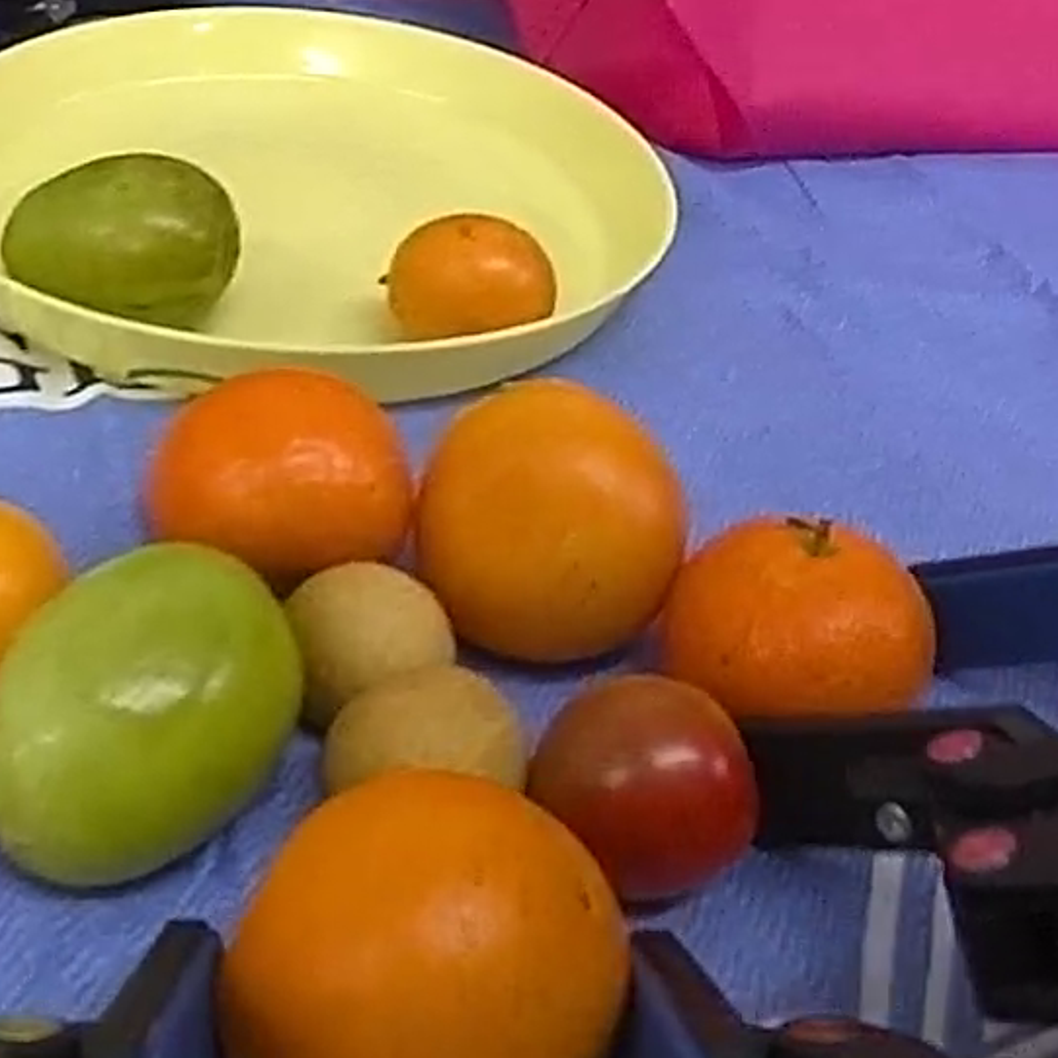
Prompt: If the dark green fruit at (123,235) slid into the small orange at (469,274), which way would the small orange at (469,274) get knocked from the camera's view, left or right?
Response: right

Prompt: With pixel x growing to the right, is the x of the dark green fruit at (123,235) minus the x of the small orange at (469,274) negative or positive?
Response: negative

